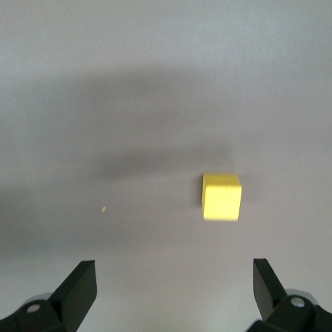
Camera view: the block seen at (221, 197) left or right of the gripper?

Right

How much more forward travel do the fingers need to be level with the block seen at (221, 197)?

0.204 m

